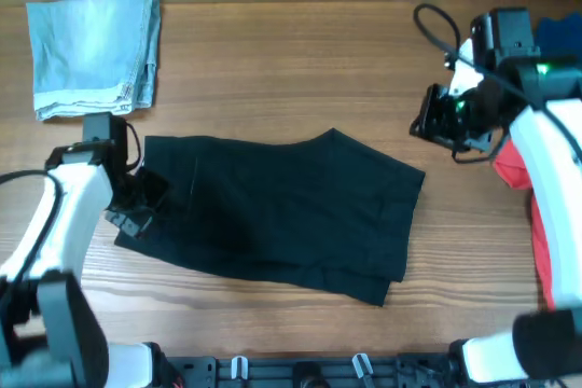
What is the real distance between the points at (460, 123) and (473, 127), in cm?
1.8
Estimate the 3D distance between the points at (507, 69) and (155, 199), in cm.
52.2
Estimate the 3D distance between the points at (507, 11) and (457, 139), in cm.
16.9
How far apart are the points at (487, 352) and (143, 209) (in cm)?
51.8
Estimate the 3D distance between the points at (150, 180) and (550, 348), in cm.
58.6
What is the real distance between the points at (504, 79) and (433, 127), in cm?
15.8
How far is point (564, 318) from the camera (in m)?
0.407
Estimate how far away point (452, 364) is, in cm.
70.2
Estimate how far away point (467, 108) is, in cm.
59.7
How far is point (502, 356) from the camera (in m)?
0.576
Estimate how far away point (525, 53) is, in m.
0.529
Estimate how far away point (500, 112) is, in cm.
50.9
